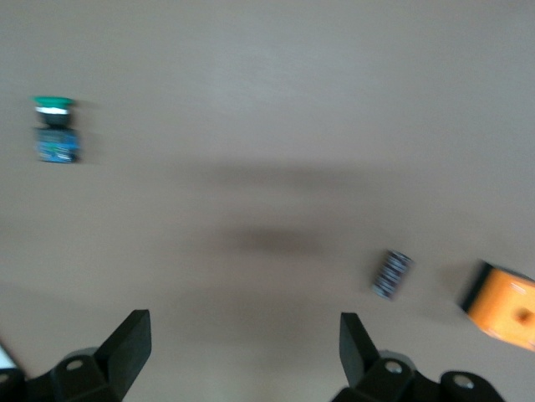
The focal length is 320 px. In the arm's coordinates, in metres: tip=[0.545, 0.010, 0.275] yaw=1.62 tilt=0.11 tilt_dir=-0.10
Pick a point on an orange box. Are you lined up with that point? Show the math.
Orange box: at (506, 305)
Going straight down, the gripper lands at: (262, 200)
Gap right in the image ≈ 0.309 m
Gap up in the image ≈ -0.125 m
Image right, in the arm's axes = (cos(yaw), sin(yaw)) = (cos(1.62), sin(1.62)) = (-0.049, 0.999)
Image up, in the arm's axes = (-sin(yaw), cos(yaw)) = (-0.999, -0.049)
Move = gap right × image right + gap up × image up = 0.309 × (-0.049, 0.999) + (-0.125) × (-0.999, -0.049) = (0.110, 0.315) m
Goal = tip + move = (0.545, 0.010) + (0.110, 0.315) = (0.655, 0.325) m
Length of the move = √(0.110² + 0.315²) = 0.334 m
Lined up (within 0.02 m)? 0.334 ≥ 0.02, so no
